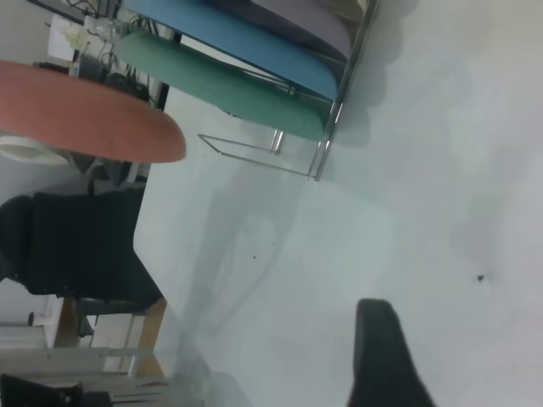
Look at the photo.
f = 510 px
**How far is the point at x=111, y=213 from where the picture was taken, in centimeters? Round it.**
Somewhere near 181 centimetres.

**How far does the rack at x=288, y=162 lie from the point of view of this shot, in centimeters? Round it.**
56 centimetres from the camera.

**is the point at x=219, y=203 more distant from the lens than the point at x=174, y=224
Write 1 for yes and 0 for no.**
0

